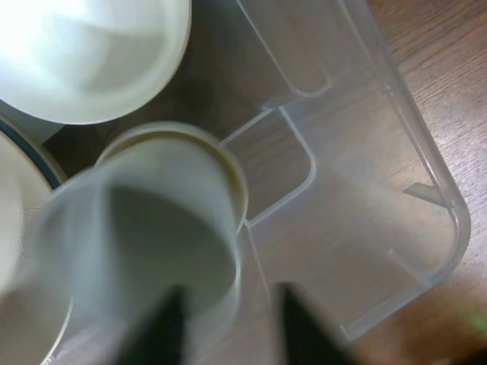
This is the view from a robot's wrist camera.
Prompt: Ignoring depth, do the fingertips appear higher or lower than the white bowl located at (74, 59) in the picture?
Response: lower

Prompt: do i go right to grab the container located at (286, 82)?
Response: yes

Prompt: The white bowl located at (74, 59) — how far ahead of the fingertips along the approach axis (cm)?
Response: 14.3

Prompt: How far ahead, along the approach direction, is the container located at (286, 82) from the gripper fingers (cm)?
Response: 18.6

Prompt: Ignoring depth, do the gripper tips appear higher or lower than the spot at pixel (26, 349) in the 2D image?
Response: higher

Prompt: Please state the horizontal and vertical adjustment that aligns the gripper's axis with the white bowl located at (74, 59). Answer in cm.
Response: left 9.9 and up 5.2

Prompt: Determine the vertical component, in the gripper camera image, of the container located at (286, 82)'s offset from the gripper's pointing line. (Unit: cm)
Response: up 3.1

